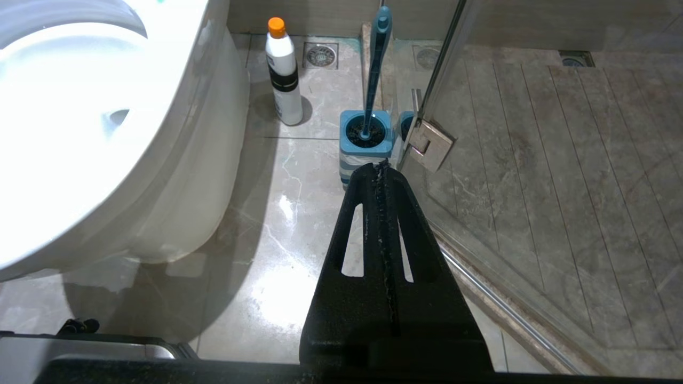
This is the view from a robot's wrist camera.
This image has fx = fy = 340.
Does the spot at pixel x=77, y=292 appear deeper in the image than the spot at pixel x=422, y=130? Yes
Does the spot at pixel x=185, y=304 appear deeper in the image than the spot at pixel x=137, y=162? Yes
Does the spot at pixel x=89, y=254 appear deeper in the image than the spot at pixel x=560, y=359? No
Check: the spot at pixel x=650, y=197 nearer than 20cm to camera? No
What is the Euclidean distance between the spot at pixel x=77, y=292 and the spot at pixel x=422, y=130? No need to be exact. 71cm
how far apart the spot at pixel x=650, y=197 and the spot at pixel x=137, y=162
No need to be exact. 55cm
